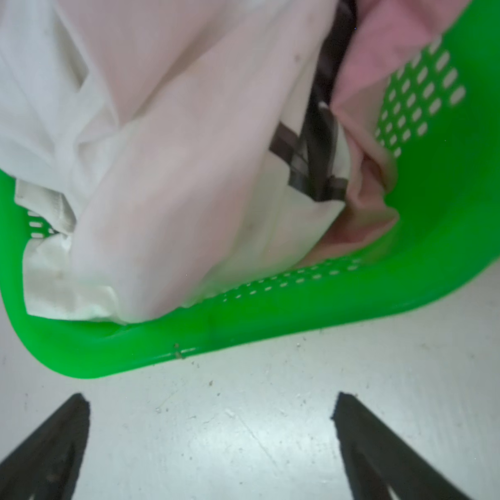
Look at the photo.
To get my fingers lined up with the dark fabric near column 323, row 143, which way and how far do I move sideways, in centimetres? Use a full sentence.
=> Seen from the wrist camera, the dark fabric near column 323, row 143 is offset from the fingertips by 5.8 centimetres right.
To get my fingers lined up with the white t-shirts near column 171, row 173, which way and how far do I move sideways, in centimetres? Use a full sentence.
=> Seen from the wrist camera, the white t-shirts near column 171, row 173 is offset from the fingertips by 1.1 centimetres left.
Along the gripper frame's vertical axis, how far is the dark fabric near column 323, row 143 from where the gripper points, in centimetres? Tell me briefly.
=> It's 7.0 centimetres up in the gripper's frame.
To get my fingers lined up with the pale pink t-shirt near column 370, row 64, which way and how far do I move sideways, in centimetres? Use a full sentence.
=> Seen from the wrist camera, the pale pink t-shirt near column 370, row 64 is offset from the fingertips by 7.2 centimetres right.
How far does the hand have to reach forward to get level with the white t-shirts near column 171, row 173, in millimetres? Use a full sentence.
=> Counting only the direction the gripper points, the white t-shirts near column 171, row 173 is ahead of the jaw tips by 34 millimetres.
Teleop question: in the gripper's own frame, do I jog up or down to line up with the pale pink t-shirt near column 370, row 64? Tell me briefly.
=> The gripper should go up.
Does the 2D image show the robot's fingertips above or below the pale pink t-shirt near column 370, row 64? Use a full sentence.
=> The robot's fingertips appear below the pale pink t-shirt near column 370, row 64 in the 2D image.
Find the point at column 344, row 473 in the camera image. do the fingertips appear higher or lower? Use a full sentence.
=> In the camera image, the fingertips appear higher than the point at column 344, row 473.
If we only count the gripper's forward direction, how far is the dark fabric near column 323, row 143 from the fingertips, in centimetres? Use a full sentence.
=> The forward offset of the dark fabric near column 323, row 143 from the gripper's fingertips along the gripper's pointing direction is 8.2 centimetres.
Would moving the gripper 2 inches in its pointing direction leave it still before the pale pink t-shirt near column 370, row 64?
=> Yes.
